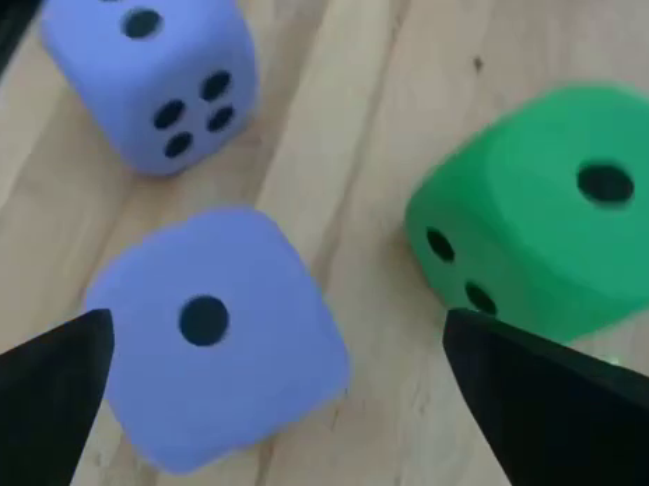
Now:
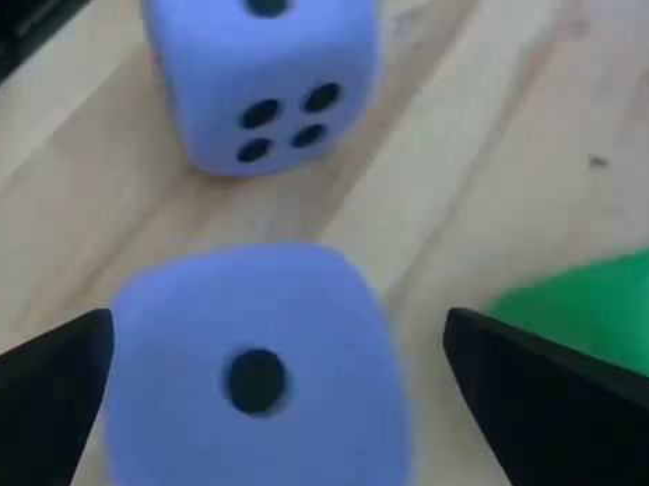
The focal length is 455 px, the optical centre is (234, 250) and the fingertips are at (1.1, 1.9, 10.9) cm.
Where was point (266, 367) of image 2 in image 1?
[210, 308]
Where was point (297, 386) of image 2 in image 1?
[235, 317]
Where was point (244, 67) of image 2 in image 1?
[141, 83]
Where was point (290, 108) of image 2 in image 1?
[192, 102]
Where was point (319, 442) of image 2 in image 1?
[260, 351]
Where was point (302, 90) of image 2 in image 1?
[197, 84]
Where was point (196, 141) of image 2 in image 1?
[127, 152]
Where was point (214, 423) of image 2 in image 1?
[181, 358]
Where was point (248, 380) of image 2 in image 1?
[198, 321]
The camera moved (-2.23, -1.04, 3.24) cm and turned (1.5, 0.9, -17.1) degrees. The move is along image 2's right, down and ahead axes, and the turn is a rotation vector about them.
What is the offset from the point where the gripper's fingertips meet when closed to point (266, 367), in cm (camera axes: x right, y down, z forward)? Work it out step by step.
Same point in image 1: (210, 308)
Lens distortion: small
With the camera's turn undone = (210, 308) rotated by (-1.5, -0.9, 17.1) degrees = (185, 309)
Disparity in x = 185 - 266 = -81 px
Pixels from centre = 185 - 234 = -49 px
Depth = (focal length * move right - pixels from centre * move ahead) / disparity = (455 * (-2.23) - (-49) * 3.24) / (-81) = (-1014.65 - (-158.76)) / (-81) = -855.89 / (-81) = 10.6 cm
Right of the camera = (x - centre x) * depth / focal length = (266 - 234) * 10.6 / 455 = 0.7 cm
Down from the camera = (y - centre y) * depth / focal length = (367 - 250) * 10.6 / 455 = 2.7 cm
Offset = (right, down, depth) - fingertips = (0.7, 2.7, 10.6) - (1.1, 1.9, 10.9) = (-0.4, 0.8, -0.3) cm
Is that point where the fingertips would close? yes
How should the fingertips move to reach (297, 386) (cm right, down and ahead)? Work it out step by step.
Same point in image 1: (235, 317)
Lens distortion: small
With the camera's turn undone = (235, 317) rotated by (-1.5, -0.9, 17.1) degrees = (206, 325)
Disparity in x = 206 - 297 = -91 px
Pixels from centre = 206 - 234 = -28 px
Depth = (focal length * move right - pixels from centre * move ahead) / disparity = (455 * (-2.23) - (-28) * 3.24) / (-91) = (-1014.65 - (-90.72)) / (-91) = -923.93 / (-91) = 10.2 cm
Right of the camera = (x - centre x) * depth / focal length = (297 - 234) * 10.2 / 455 = 1.4 cm
Down from the camera = (y - centre y) * depth / focal length = (386 - 250) * 10.2 / 455 = 3.0 cm
Offset = (right, down, depth) - fingertips = (1.4, 3.0, 10.2) - (1.1, 1.9, 10.9) = (0.3, 1.1, -0.7) cm
Is that point where the fingertips would close? yes
